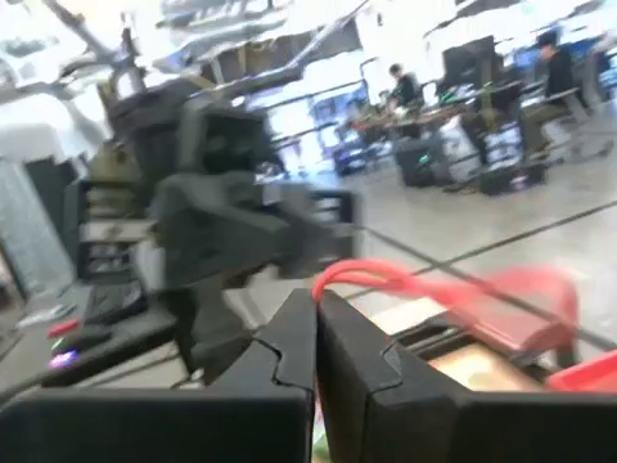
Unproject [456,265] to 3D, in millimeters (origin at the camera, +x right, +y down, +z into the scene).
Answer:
(1028, 239, 2975)

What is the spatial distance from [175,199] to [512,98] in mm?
5100

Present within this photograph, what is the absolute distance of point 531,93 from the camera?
180.95 inches

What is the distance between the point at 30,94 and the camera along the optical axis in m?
4.121

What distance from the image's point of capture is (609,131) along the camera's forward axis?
4774 mm

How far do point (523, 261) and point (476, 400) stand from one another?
10.113ft

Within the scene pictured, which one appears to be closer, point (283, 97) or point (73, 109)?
point (73, 109)

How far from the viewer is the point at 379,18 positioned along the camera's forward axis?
4.910 metres

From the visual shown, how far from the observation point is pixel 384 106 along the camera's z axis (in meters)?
5.110

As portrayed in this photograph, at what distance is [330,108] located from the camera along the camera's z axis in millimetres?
5142

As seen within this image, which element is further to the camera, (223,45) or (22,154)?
(223,45)

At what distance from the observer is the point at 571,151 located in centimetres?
472.0

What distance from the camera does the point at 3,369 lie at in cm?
84.4

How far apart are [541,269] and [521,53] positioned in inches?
117.45

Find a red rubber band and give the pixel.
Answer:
(387, 279)

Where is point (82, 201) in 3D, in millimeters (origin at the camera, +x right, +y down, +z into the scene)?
(-124, -17, 220)

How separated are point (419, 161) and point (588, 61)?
1.946m

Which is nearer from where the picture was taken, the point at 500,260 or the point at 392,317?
the point at 392,317
